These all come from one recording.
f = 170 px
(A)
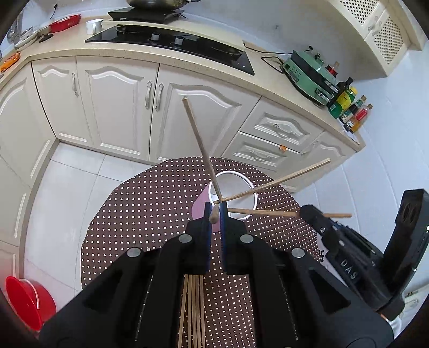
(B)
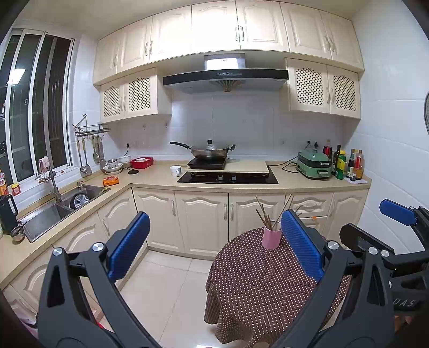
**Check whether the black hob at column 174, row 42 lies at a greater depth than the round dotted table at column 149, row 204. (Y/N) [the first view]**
Y.

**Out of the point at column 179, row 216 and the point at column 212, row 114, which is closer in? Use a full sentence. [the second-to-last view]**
Comparing the point at column 179, row 216 with the point at column 212, row 114, the nearer to the camera is the point at column 179, row 216.

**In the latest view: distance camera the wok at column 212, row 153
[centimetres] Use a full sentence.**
The distance between the camera and the wok at column 212, row 153 comes out to 127.8 centimetres.

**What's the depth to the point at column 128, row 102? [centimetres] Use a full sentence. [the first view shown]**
From the lens, the point at column 128, row 102 is about 61.4 centimetres away.

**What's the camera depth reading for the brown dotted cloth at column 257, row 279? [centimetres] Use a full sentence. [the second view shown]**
The distance from the camera to the brown dotted cloth at column 257, row 279 is 47.8 centimetres.

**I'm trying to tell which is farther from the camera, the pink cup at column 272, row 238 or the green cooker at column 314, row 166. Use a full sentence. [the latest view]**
Seen from the camera, of the pink cup at column 272, row 238 and the green cooker at column 314, row 166 the further one is the green cooker.

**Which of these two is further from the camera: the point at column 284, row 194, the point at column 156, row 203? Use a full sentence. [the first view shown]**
As for the point at column 284, row 194 and the point at column 156, row 203, the farther away is the point at column 284, row 194.

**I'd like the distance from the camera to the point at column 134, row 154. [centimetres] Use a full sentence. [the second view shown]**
From where the picture was taken, the point at column 134, row 154 is about 180.5 centimetres away.

